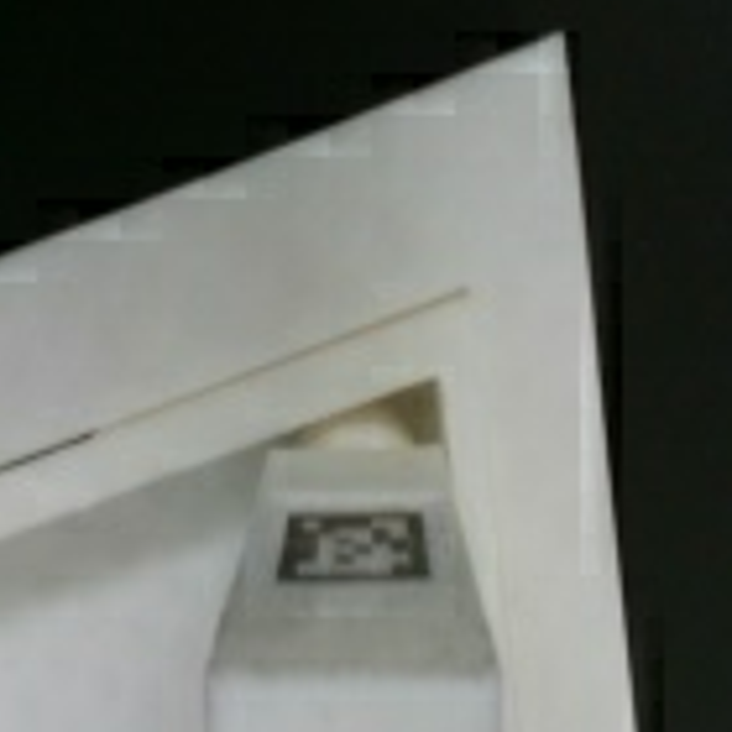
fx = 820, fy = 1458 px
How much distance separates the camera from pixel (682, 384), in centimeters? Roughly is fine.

17

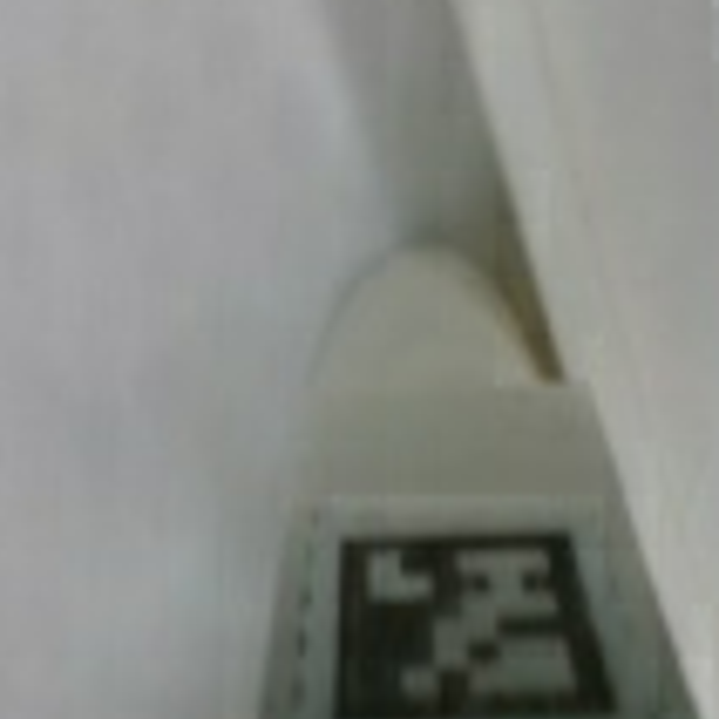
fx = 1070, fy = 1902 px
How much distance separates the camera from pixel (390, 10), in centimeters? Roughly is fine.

14

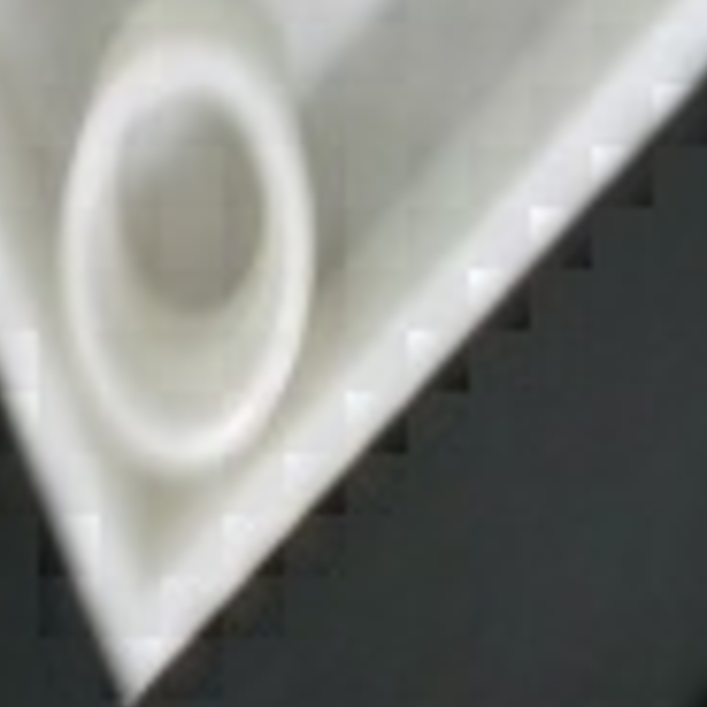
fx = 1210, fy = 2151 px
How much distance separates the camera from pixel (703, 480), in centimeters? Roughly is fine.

20

